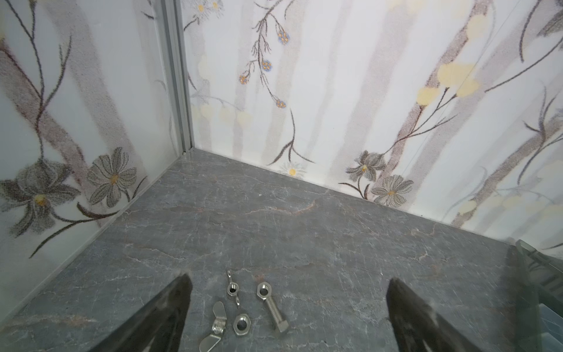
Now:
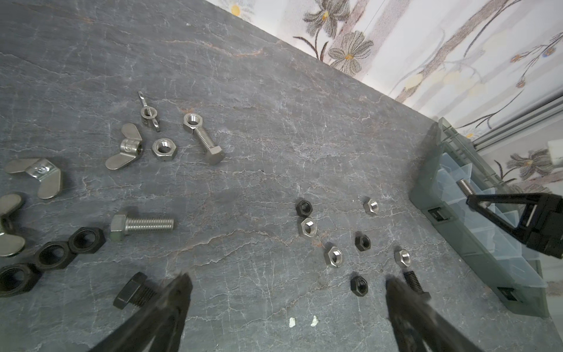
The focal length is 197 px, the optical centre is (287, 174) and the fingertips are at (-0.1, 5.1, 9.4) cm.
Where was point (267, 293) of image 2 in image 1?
out of view
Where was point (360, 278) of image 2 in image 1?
out of view
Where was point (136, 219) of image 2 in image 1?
out of view
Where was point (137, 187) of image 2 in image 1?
out of view
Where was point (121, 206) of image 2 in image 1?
out of view
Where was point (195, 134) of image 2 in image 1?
[265, 304]
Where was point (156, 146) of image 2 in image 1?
[235, 322]
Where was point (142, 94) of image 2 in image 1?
[228, 267]
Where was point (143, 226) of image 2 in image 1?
out of view
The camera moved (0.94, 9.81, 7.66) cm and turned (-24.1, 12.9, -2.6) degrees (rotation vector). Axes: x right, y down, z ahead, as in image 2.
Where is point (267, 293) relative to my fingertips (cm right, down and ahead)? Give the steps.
Match in image 1: out of view, so can't triangulate
Depth ≈ 22.7 cm
Right of the camera ≈ -2.4 cm
Down from the camera ≈ 12.9 cm
Offset = (right, down, depth) − fingertips = (-2.4, 12.9, 22.7) − (-0.1, 5.1, 9.4) = (-2.3, 7.8, 13.3) cm
Between the fingers? no
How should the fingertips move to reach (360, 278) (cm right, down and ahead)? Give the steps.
Match in image 1: out of view, so can't triangulate
Depth ≈ 26.9 cm
Right of the camera ≈ 10.0 cm
Down from the camera ≈ 13.4 cm
Offset = (right, down, depth) − fingertips = (10.0, 13.4, 26.9) − (-0.1, 5.1, 9.4) = (10.1, 8.3, 17.5) cm
Between the fingers? no
